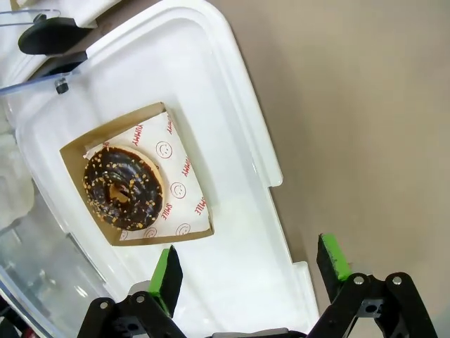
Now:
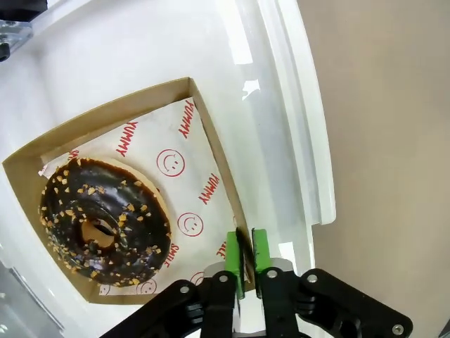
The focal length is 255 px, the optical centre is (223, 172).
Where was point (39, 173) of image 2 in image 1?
[84, 156]
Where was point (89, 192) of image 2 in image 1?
[113, 166]
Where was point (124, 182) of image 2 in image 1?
[133, 161]
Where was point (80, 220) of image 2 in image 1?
[108, 184]
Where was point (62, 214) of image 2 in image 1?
[97, 180]
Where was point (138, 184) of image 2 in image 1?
[142, 162]
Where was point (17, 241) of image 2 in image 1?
[66, 208]
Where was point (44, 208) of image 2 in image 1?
[86, 177]
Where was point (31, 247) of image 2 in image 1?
[77, 212]
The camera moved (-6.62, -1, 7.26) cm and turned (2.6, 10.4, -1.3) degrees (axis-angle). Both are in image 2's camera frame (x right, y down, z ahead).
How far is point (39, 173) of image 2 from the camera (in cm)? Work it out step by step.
In image 1: (84, 156)
Lens distortion: too large to triangulate
Depth ≈ 15.2 cm
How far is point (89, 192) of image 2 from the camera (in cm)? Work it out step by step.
In image 1: (113, 166)
Lens distortion: too large to triangulate
Depth ≈ 13.4 cm
